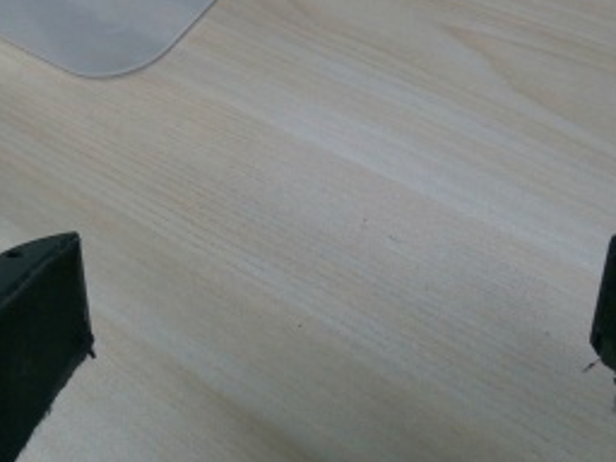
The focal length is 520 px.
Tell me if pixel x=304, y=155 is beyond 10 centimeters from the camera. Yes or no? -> Yes.
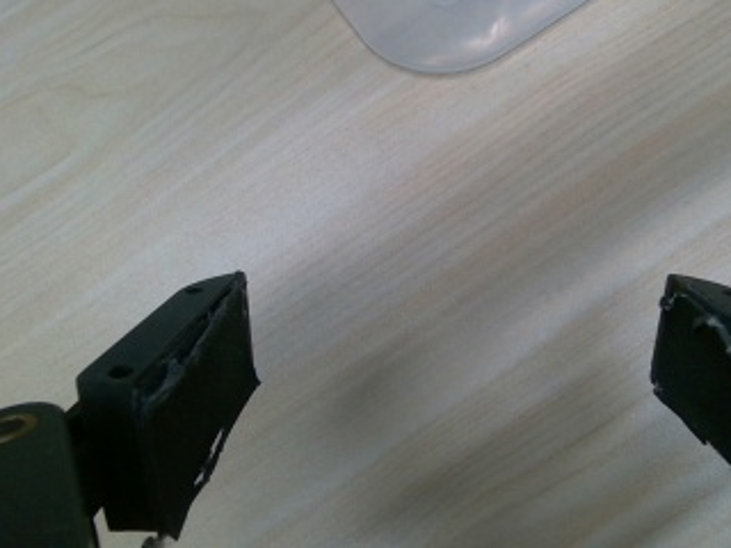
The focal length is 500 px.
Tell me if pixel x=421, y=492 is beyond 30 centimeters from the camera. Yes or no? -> No.
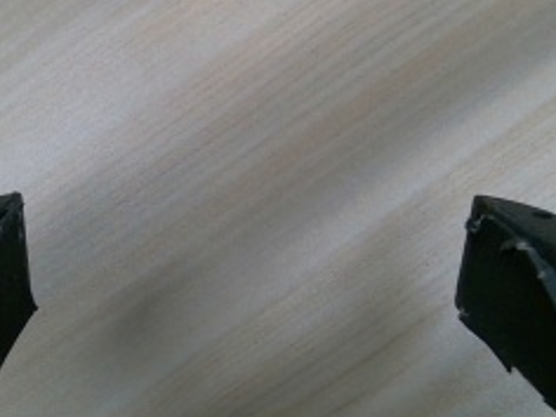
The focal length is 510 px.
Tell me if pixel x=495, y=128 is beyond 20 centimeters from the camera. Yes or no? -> No.
